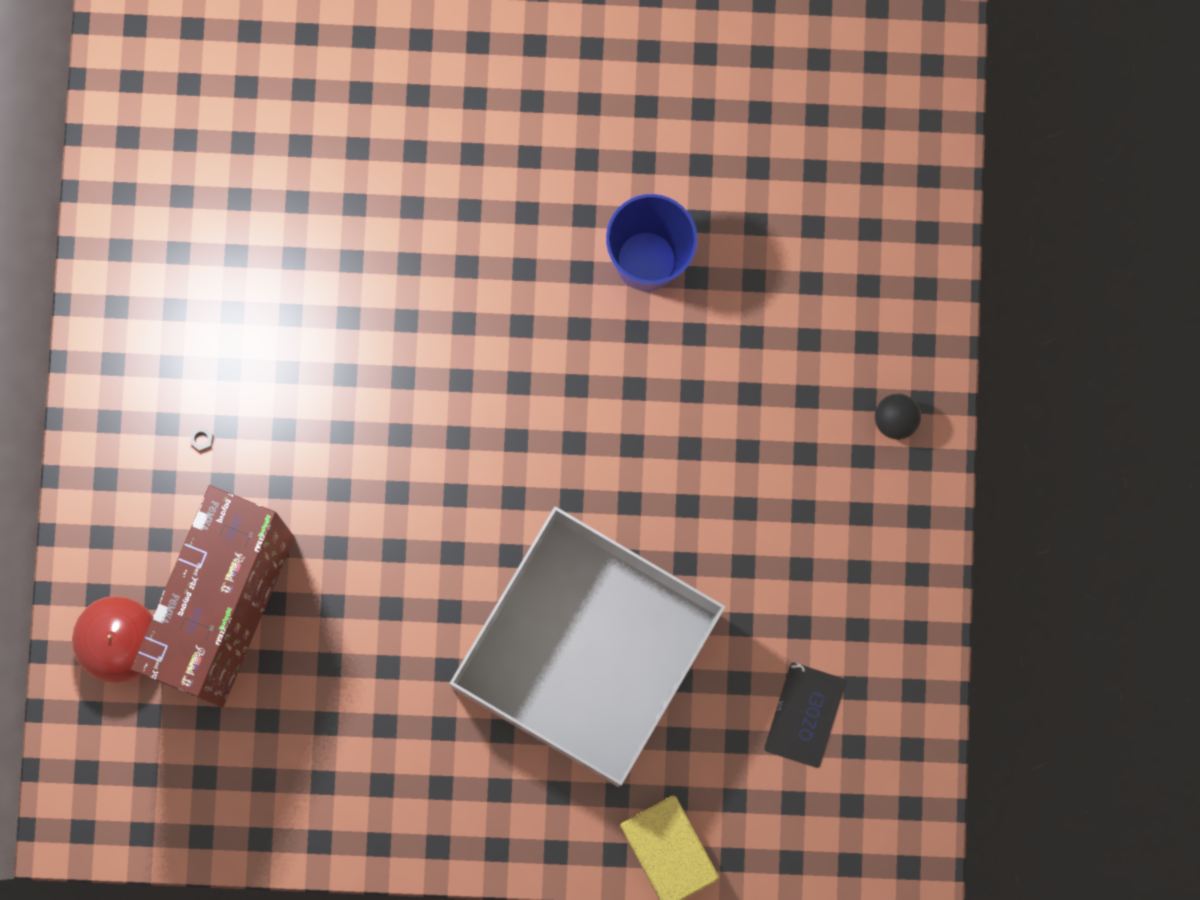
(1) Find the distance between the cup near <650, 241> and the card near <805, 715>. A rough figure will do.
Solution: 0.5 m.
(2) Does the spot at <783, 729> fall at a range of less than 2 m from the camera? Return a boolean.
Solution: False
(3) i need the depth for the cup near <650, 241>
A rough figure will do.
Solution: 2.7 m.
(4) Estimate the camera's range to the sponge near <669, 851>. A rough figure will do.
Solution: 2.6 m.
